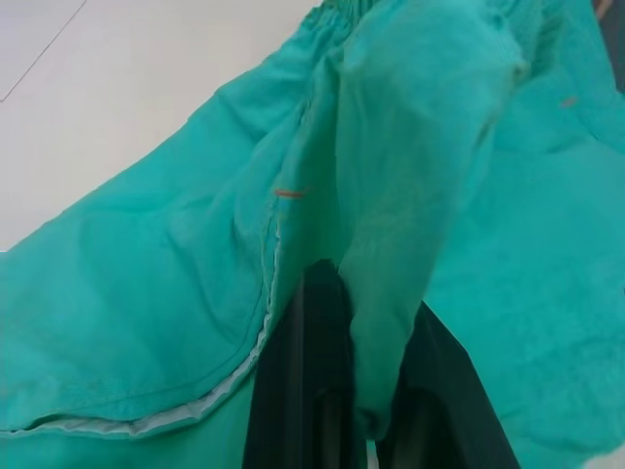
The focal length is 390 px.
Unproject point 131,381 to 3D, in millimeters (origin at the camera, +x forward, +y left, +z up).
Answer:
(117, 56, -45)

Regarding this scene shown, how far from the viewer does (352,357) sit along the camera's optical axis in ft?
0.199

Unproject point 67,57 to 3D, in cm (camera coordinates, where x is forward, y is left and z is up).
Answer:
(26.8, 17.3, 12.7)

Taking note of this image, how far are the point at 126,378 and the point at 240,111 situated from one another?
128 mm

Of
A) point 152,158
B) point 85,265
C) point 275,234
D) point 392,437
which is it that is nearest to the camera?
point 392,437

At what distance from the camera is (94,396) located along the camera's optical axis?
0.114m

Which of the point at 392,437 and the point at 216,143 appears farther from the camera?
the point at 216,143

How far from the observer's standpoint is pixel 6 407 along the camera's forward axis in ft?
0.363

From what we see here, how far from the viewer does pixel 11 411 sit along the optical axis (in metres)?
0.110

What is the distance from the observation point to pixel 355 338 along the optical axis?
6.3 cm

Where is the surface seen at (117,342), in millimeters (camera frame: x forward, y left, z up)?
(125, 64, -35)

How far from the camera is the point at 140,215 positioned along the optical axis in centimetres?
16.8

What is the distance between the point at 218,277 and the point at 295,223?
0.161 ft

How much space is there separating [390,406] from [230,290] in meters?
0.076

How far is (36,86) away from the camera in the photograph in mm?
249

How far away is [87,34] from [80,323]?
256 millimetres

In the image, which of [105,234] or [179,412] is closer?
[179,412]

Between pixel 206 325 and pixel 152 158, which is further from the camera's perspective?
pixel 152 158

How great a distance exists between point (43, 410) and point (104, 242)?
0.065 m

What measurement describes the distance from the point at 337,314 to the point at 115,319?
3.83 inches

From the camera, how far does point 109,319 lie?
0.130 meters

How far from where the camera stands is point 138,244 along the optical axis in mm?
154

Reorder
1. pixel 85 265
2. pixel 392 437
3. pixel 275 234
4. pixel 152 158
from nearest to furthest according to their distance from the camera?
pixel 392 437, pixel 275 234, pixel 85 265, pixel 152 158
